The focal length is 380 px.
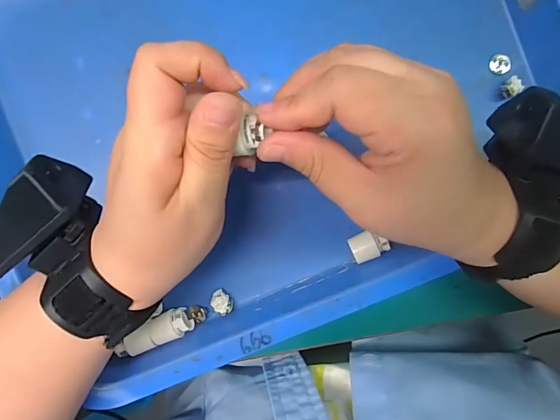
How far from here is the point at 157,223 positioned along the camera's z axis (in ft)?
0.55

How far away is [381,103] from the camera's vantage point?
139 millimetres

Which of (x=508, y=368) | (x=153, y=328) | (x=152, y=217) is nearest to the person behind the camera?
(x=152, y=217)

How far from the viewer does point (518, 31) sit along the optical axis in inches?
10.98

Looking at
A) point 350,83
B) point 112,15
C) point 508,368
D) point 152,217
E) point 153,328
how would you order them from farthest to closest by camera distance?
point 112,15
point 153,328
point 508,368
point 152,217
point 350,83

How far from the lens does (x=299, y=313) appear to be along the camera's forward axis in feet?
0.86

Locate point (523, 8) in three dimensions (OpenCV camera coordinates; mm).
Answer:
(178, -147, 270)

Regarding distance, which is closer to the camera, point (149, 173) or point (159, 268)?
point (149, 173)

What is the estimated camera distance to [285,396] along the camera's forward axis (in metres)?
0.24

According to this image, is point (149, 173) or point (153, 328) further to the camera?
point (153, 328)

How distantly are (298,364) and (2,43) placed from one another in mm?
331

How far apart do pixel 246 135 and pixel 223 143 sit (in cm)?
1.5

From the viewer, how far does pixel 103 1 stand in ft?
1.04

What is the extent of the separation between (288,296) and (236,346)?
1.95 inches

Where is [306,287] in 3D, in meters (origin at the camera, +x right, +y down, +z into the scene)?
(0.020, 0.057, 0.282)

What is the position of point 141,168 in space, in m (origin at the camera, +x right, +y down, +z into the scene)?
(-0.056, -0.017, 0.160)

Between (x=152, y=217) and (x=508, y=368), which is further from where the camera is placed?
(x=508, y=368)

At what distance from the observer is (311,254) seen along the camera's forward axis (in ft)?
0.99

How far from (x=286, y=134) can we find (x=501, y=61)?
0.21 m

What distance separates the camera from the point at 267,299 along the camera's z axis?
292 millimetres

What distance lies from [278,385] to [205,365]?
0.170 ft

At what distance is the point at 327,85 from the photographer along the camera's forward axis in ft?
0.47
